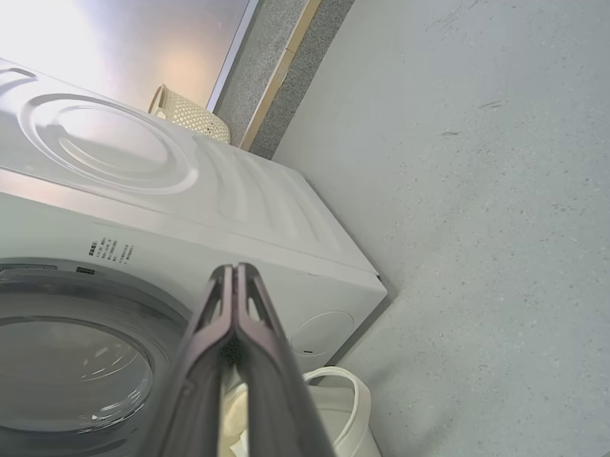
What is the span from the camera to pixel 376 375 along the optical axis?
65.2 cm

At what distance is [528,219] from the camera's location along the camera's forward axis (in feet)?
1.770

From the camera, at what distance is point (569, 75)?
549 millimetres

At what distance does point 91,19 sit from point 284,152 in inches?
29.42

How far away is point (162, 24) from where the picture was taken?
3.769 feet

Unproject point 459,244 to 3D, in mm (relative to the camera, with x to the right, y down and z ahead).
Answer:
(228, 24, 606)

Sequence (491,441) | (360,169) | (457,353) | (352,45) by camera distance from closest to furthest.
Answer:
(491,441) → (457,353) → (360,169) → (352,45)

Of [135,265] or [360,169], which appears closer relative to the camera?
[135,265]

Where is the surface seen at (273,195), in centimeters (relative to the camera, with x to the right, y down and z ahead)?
(-6.3, -6.4, 71.7)

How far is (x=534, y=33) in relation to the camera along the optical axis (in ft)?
1.995

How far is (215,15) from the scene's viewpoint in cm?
120.9

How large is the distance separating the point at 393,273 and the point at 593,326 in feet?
0.940

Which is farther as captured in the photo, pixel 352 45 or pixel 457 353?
pixel 352 45

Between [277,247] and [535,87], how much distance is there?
437mm

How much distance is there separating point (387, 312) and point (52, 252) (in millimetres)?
531

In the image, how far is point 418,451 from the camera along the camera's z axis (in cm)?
55.9

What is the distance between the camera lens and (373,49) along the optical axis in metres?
0.918

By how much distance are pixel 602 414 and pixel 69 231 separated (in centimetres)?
59.4

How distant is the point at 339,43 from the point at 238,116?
0.366m

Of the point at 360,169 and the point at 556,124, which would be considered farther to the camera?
the point at 360,169

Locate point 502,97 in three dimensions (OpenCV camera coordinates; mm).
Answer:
(300, -204, 622)

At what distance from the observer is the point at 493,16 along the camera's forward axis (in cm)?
67.4

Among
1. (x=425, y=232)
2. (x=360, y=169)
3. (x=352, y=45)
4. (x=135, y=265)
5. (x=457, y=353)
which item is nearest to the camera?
(x=135, y=265)
